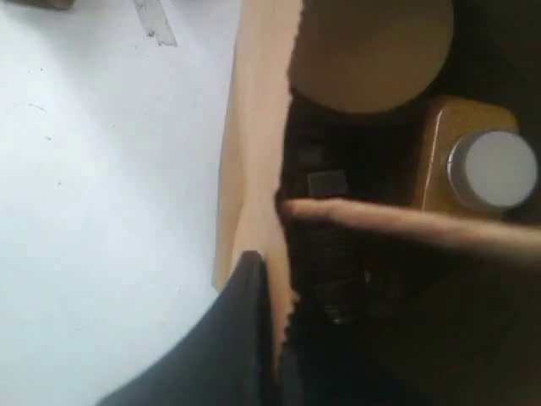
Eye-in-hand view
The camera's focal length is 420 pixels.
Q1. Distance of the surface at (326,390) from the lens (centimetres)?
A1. 6.3

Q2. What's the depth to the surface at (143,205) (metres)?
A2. 0.335

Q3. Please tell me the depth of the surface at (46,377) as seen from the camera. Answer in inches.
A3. 12.4

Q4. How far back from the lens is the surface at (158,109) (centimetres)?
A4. 34.4

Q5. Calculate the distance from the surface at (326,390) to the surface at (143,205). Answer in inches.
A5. 11.6

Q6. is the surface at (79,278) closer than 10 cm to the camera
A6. No

